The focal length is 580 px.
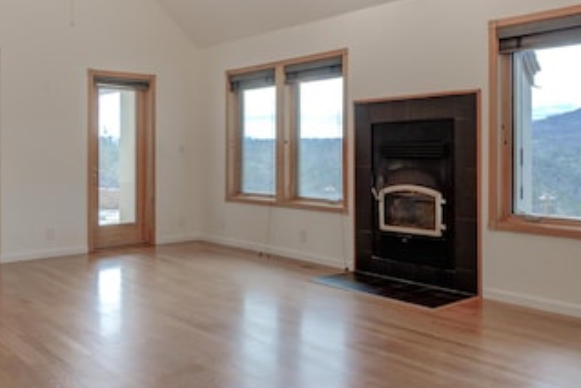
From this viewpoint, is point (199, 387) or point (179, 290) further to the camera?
point (179, 290)

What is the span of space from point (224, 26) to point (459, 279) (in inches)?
169

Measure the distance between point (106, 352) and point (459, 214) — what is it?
326cm

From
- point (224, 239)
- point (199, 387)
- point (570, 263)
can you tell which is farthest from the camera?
point (224, 239)

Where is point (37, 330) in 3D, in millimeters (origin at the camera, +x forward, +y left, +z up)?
(4125, 1797, -957)

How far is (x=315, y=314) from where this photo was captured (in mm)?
4665

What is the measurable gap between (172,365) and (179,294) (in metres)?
1.71

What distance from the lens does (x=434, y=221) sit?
5582 mm

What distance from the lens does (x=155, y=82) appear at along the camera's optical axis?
302 inches

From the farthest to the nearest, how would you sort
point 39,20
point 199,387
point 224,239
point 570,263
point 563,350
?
point 224,239 → point 39,20 → point 570,263 → point 563,350 → point 199,387

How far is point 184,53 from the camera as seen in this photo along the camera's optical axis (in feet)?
26.2

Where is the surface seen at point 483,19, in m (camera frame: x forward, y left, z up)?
(5.03, -1.67, 1.53)

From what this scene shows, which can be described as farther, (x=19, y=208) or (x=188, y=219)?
(x=188, y=219)

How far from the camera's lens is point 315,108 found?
6885 millimetres

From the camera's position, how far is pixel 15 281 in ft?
18.4

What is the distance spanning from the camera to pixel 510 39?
490 cm

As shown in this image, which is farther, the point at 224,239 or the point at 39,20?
the point at 224,239

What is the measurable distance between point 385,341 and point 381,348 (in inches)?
6.1

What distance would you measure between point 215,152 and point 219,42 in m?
1.51

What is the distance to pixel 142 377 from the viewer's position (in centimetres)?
332

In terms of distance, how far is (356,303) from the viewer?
16.5 feet

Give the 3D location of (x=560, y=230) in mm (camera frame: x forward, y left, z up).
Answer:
(4704, -2109, -272)

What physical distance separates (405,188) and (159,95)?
372 centimetres
